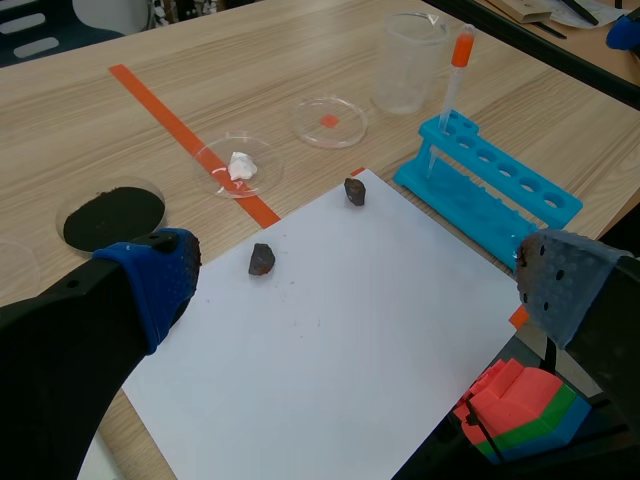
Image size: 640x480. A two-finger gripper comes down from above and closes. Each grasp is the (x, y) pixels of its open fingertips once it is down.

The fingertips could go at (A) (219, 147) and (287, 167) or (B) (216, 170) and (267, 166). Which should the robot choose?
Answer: B

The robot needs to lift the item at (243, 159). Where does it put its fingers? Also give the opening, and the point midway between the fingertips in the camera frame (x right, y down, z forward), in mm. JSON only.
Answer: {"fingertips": [[219, 169], [266, 170]], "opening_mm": 47, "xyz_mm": [-81, -78, 395]}

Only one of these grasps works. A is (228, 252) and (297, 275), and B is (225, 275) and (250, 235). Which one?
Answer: A

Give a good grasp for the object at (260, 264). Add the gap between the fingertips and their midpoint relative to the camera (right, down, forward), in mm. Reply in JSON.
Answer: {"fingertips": [[239, 260], [287, 265]], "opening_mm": 40, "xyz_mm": [-50, 13, 330]}

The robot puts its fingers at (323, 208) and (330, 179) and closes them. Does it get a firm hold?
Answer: No

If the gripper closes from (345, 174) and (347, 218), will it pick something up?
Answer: Yes

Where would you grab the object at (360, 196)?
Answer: [[352, 176], [356, 216]]

